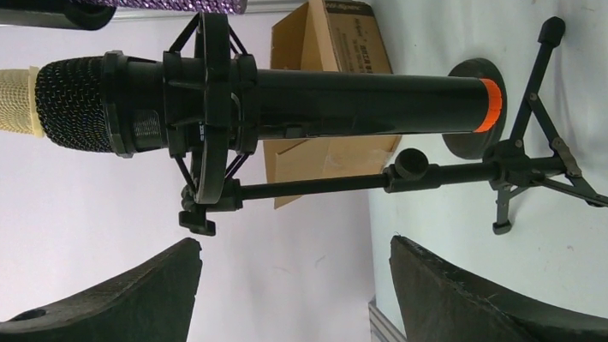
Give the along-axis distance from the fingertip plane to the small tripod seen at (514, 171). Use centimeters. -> 10.5
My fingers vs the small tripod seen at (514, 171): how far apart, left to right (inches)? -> 6.3 right
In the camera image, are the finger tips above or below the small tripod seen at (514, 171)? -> below
